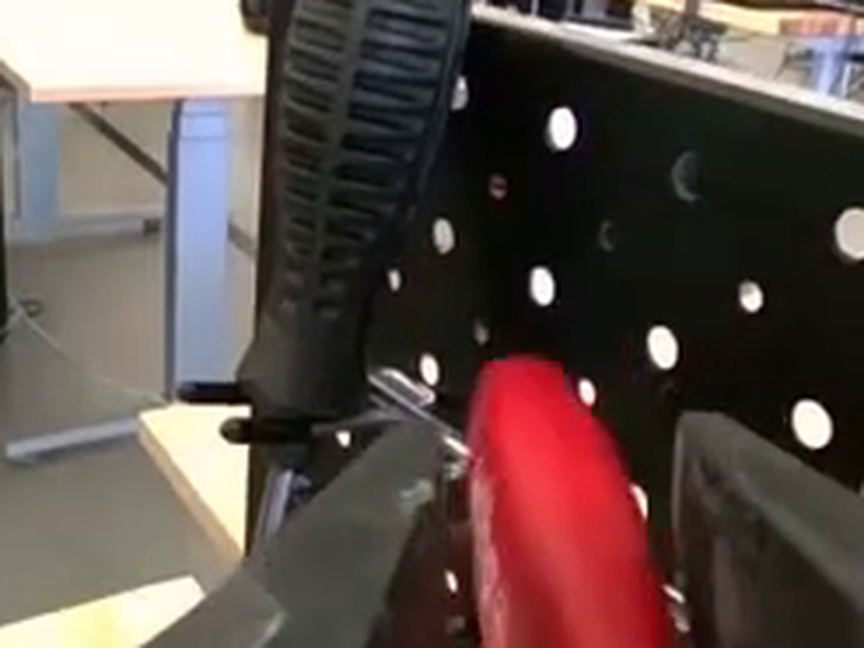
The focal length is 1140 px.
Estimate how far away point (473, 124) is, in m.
0.189
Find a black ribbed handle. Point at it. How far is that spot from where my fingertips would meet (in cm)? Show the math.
Where the fingertips would meet: at (556, 480), depth ~ 10.9 cm
Black ribbed handle: at (376, 26), depth ~ 17.0 cm
Ahead = object depth - fingertip depth = 17.0 - 10.9 = 6.1 cm
Right of the fingertips ~ -2.1 cm
Down from the fingertips ~ -5.7 cm
Straight-line distance = sqrt(ahead**2 + right**2 + down**2) = sqrt(6.1**2 + (-2.1)**2 + (-5.7)**2) = 8.6 cm
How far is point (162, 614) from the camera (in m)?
0.696
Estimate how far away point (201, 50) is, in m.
2.024
